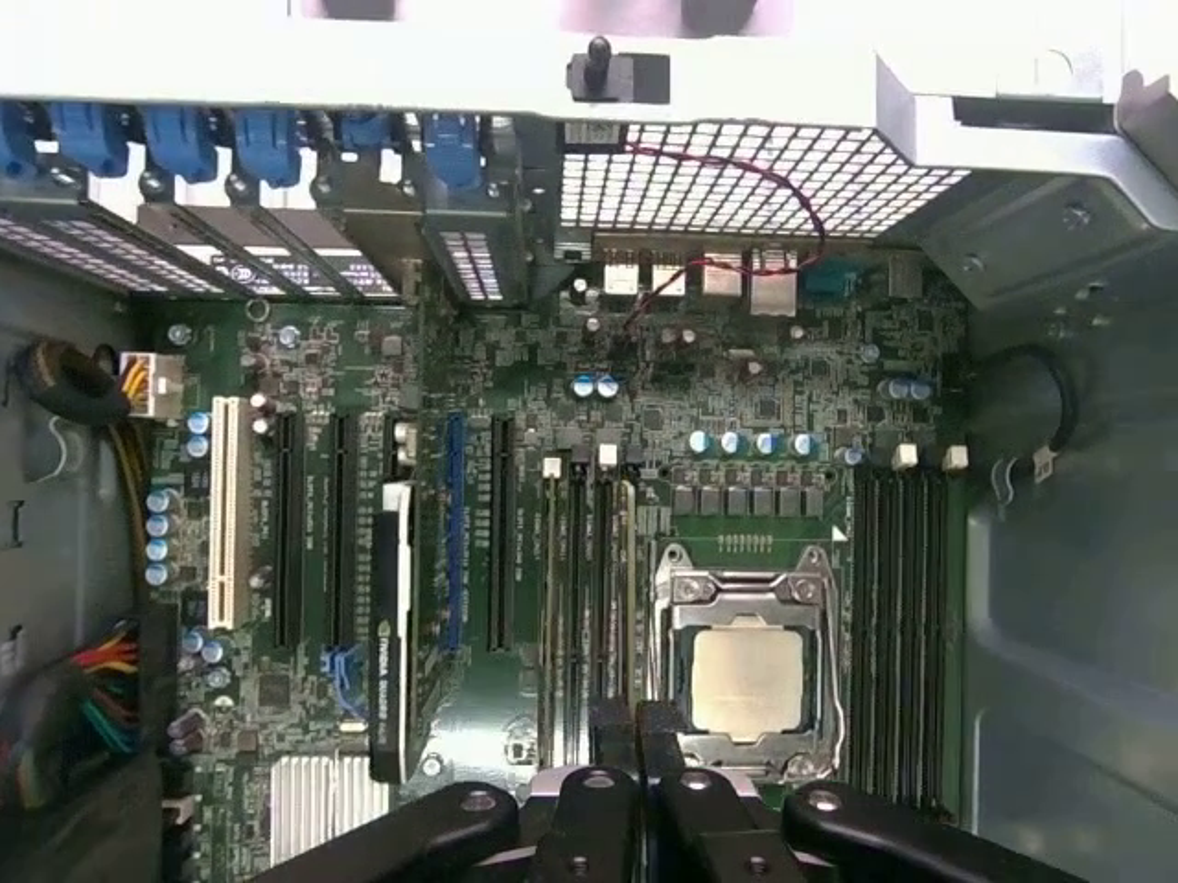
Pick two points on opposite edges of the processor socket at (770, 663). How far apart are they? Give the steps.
Real span ≈ 7.3 cm
Edge pixels: (652, 663), (836, 663)
Span in the image = 836 - 652 = 184 px
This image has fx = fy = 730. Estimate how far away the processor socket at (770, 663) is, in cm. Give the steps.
Depth = focal length × real span / span in the image = 730 × 7.3 / 184 = 29.0 cm
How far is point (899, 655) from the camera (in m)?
0.291
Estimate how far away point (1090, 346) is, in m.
0.229
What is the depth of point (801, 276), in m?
0.284
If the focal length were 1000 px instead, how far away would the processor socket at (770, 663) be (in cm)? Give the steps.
Depth = focal length × real span / span in the image = 1000 × 7.3 / 184 = 39.7 cm
